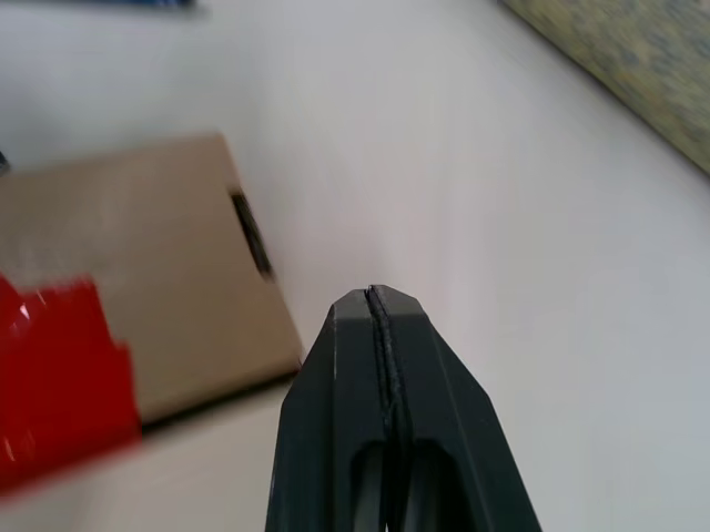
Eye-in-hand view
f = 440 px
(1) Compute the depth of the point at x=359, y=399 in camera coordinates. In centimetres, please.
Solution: 6.1 centimetres.
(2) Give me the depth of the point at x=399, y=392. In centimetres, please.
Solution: 6.2 centimetres.
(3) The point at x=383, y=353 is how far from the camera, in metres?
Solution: 0.069 metres.
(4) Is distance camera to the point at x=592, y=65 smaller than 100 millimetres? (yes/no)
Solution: No.
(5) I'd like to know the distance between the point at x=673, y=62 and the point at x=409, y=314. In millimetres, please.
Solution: 285 millimetres.
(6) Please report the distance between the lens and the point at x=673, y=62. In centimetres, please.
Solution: 25.4 centimetres.
